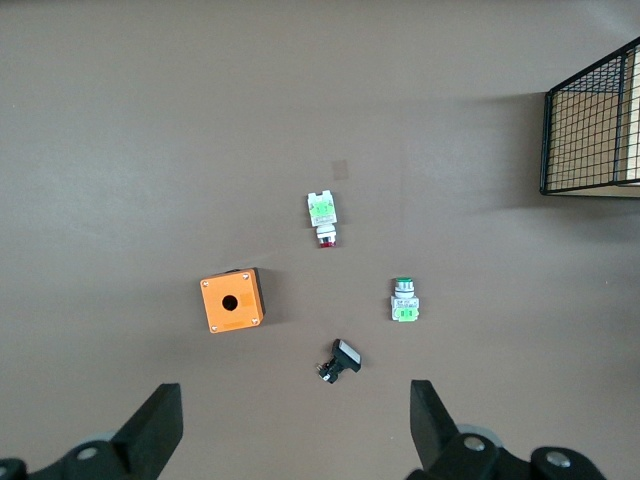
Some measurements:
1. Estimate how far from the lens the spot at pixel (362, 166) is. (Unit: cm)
Roughly 59.0 centimeters.
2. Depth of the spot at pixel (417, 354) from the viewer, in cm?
Roughly 60.8 centimeters.
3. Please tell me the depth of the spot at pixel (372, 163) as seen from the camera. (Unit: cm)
Roughly 59.0 centimeters.
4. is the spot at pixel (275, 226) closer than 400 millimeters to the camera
No.
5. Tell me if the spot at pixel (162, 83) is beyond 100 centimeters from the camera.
No.
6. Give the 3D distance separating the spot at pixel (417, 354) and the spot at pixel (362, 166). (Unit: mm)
Roughly 305 millimeters.
